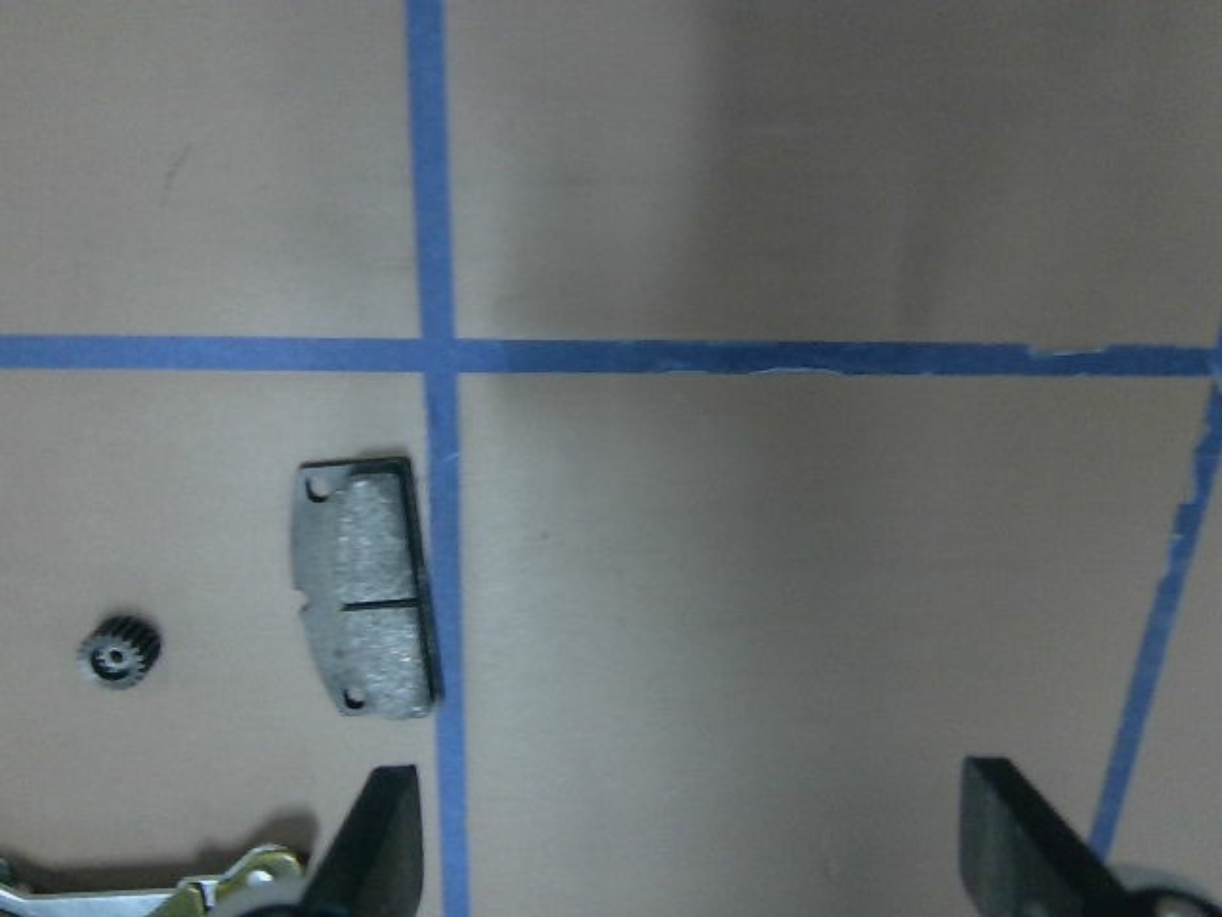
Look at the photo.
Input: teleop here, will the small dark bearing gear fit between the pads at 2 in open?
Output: Yes
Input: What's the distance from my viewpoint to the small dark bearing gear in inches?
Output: 11.1 in
